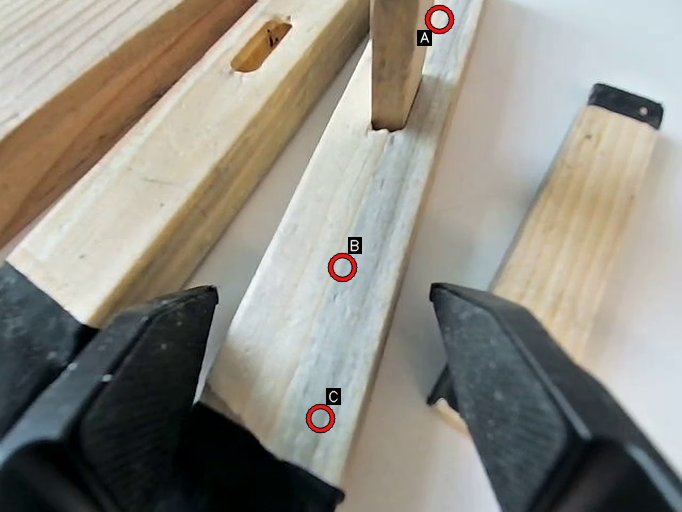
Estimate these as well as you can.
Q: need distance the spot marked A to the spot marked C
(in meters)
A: 0.163 metres
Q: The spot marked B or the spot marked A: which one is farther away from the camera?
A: the spot marked A
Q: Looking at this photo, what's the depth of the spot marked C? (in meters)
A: 0.078 metres
